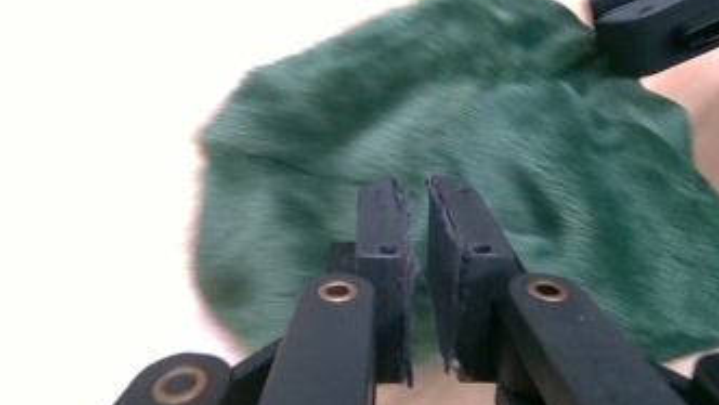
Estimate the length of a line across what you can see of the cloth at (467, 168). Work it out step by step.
Actual size ≈ 14.6 cm
Endpoints: (208, 162), (698, 175)
Size in the image = √((698 - 208)² + (175 - 162)²) = 490 px
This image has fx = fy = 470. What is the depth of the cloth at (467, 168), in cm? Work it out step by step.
Depth = focal length × actual size / size in the image = 470 × 14.6 / 490 = 14.0 cm
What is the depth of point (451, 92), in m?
0.153
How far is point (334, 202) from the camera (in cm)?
12.4
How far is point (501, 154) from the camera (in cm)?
13.6
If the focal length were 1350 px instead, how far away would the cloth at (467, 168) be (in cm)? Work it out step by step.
Depth = focal length × actual size / size in the image = 1350 × 14.6 / 490 = 40.2 cm
